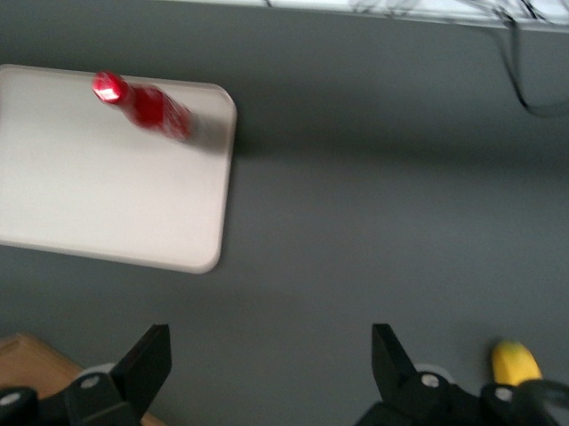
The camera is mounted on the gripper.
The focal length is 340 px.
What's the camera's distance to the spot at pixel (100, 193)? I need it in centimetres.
Its depth is about 52 centimetres.
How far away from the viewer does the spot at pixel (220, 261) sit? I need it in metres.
That's 0.51 metres.
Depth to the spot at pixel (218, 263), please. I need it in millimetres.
513 millimetres or so.
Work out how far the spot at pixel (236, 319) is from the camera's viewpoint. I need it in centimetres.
Looks like 51 centimetres.
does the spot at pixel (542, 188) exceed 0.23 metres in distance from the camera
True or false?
true
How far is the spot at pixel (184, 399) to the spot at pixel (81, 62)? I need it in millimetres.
Close to 542 millimetres.
